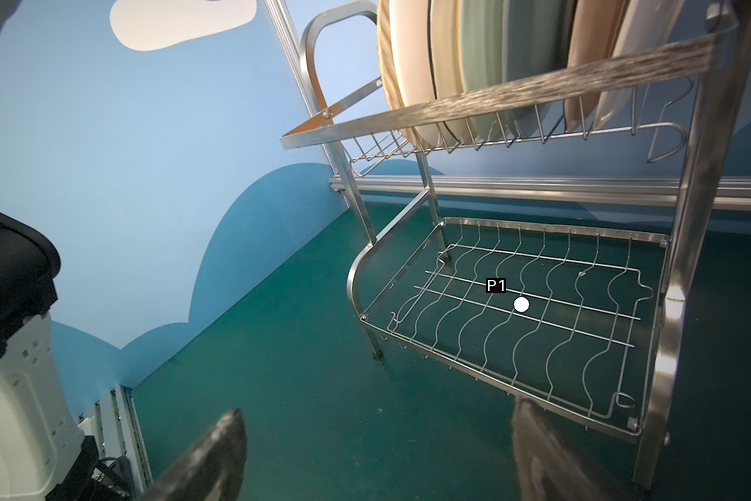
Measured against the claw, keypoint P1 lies right.
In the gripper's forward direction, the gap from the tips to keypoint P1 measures 30.4 cm.
